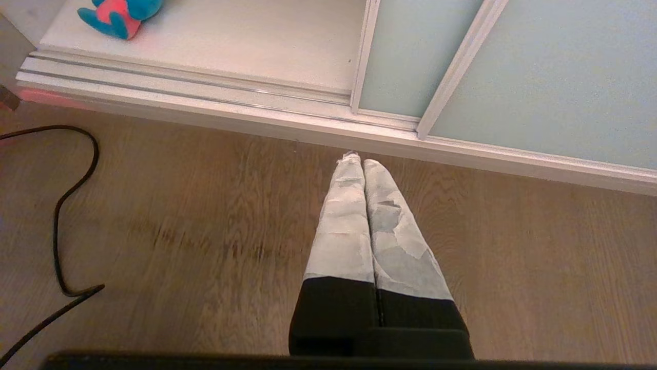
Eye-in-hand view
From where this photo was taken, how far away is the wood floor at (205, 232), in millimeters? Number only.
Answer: 671
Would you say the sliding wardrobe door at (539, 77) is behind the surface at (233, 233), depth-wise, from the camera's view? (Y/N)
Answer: N
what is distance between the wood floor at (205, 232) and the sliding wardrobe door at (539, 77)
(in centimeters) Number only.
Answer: 65.5
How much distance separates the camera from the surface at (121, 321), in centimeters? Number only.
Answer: 60.3
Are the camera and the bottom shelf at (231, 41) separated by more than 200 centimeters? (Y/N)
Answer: N
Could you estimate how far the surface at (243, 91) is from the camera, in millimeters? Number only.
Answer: 721
